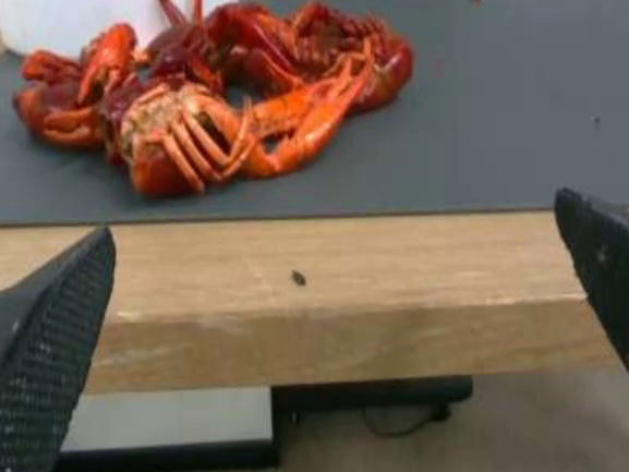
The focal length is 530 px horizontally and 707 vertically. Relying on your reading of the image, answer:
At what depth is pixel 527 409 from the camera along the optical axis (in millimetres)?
1224

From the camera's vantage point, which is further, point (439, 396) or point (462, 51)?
point (439, 396)

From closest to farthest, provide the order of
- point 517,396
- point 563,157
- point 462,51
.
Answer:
point 563,157
point 462,51
point 517,396

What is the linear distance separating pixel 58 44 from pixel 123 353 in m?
0.25

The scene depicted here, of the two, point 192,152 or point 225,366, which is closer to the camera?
point 225,366

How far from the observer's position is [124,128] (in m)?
0.20

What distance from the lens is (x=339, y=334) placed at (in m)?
0.16

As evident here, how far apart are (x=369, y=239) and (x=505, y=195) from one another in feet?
0.20

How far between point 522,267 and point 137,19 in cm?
27.2

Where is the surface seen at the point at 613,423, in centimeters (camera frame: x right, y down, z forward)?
(64.2, 30.1, 119.8)

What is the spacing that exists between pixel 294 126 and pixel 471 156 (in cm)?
7.9

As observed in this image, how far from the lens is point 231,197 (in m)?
0.21

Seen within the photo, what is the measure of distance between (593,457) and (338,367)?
45.72 inches

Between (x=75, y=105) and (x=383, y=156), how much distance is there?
0.458 ft

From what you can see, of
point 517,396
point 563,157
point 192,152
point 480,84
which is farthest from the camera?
point 517,396

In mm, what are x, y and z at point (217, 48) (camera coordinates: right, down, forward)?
(-53, -77, 285)

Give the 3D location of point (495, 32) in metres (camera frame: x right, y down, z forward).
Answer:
(0.139, -0.118, 0.407)

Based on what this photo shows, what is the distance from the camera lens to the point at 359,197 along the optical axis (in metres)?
0.21

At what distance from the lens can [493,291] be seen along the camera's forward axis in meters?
0.17

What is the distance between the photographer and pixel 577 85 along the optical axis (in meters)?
0.31

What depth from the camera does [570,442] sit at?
45.77 inches

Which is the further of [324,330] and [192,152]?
[192,152]

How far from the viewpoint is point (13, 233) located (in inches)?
7.52
